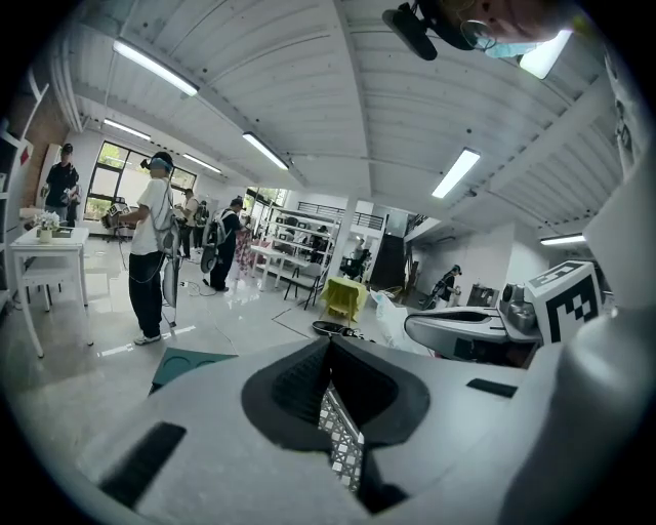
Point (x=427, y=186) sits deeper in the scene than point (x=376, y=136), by seventy-six centimetres.
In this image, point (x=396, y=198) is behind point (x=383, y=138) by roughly one hundred seventy-five centimetres.
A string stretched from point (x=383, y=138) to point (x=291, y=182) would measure three hundred twenty-three centimetres.
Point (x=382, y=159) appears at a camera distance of two hundred thirty-two centimetres.
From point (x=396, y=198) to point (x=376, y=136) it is two hundred two centimetres.
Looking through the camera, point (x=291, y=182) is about four hundred thirty-five centimetres away.
